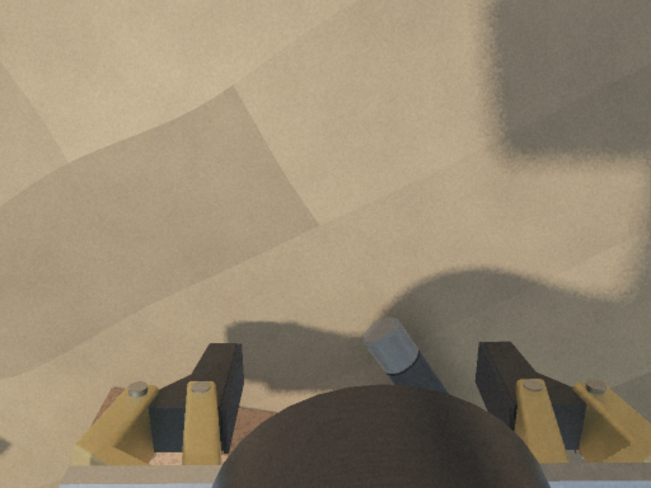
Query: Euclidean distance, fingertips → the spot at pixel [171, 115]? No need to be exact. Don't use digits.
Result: eighty-six millimetres
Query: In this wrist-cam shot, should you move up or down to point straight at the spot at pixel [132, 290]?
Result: up
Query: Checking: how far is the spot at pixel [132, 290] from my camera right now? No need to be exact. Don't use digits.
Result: one hundred eighty-three millimetres
